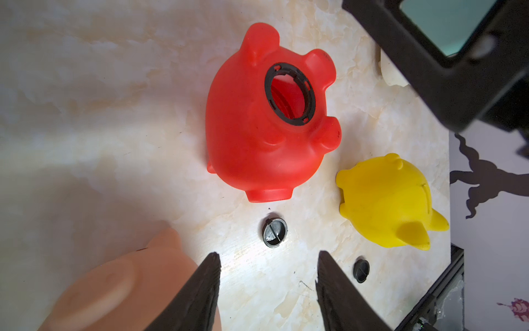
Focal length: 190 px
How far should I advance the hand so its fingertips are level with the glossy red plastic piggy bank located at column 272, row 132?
~0.045m
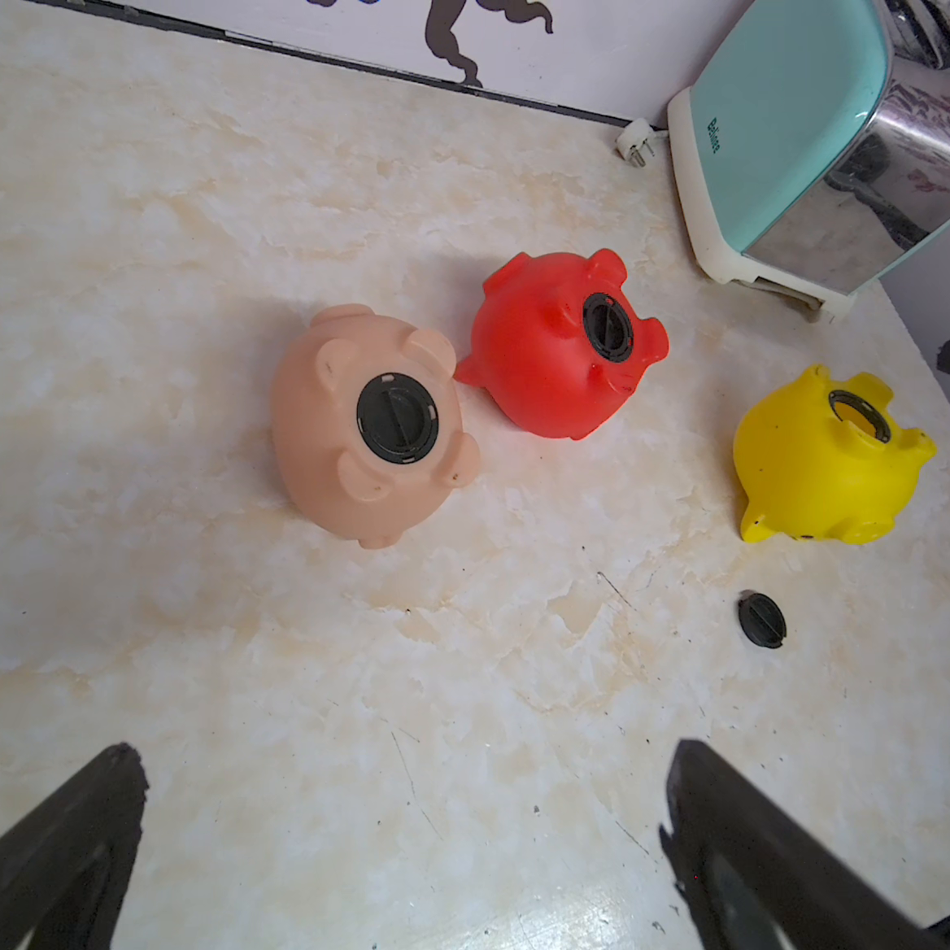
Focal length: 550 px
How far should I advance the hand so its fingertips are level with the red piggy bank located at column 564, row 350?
~0.258m
